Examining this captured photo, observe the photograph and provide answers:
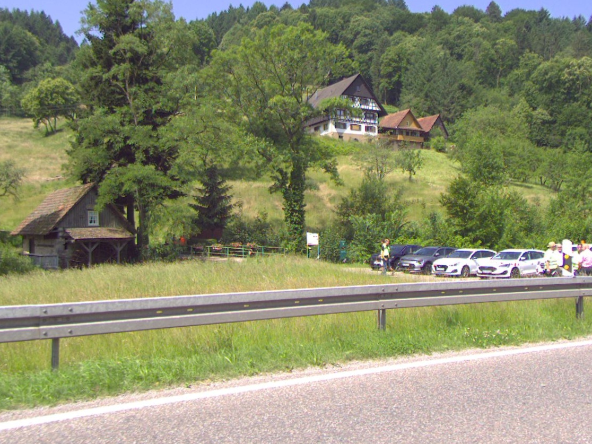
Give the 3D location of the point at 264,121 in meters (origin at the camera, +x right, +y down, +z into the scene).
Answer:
(-3.27, -9.90, 53.44)

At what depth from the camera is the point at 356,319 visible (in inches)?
416

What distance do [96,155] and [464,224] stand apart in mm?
27606

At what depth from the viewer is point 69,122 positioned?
42.1 meters

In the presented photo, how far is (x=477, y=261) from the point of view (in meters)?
26.9

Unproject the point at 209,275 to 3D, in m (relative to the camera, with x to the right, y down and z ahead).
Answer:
(-3.48, 2.04, 20.66)

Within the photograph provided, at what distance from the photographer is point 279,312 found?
5.93 metres

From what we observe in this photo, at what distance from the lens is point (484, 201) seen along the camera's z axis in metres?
40.8

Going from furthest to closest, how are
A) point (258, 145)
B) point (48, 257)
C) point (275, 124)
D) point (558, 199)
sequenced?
point (558, 199) → point (275, 124) → point (258, 145) → point (48, 257)

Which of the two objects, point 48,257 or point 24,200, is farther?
point 24,200

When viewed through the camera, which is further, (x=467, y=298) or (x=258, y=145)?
(x=258, y=145)

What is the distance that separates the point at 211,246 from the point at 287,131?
16232 millimetres

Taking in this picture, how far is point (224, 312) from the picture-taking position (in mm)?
5560

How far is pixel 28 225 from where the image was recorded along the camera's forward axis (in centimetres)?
3942

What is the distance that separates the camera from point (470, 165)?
176 feet

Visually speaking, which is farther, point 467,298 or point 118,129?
point 118,129

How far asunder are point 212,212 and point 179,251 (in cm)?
459

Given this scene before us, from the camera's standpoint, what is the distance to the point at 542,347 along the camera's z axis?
692 cm

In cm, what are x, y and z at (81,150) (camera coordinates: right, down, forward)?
(-1587, -506, 3741)

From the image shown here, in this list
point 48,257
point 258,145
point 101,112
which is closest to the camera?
point 48,257

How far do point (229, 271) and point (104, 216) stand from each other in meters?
19.8

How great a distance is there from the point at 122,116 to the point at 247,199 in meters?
25.3

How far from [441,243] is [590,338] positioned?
31996 mm
